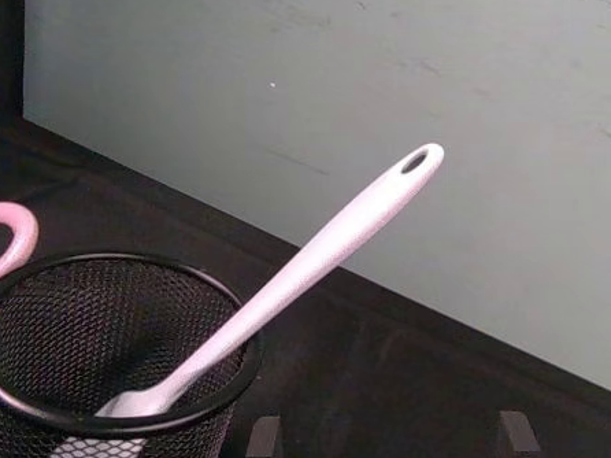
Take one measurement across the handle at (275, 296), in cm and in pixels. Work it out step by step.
Actual span ≈ 12.9 cm
Edges: (165, 397), (440, 147)
Apparent span = √((440 - 165)² + (397 - 147)²) = 372 px
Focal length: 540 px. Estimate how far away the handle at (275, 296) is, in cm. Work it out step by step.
Depth = focal length × actual span / apparent span = 540 × 12.9 / 372 = 18.7 cm
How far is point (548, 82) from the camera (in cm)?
63.2
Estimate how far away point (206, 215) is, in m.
0.448
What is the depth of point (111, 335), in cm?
21.7
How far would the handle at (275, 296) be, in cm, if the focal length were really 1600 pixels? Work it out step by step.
Depth = focal length × actual span / apparent span = 1600 × 12.9 / 372 = 55.5 cm
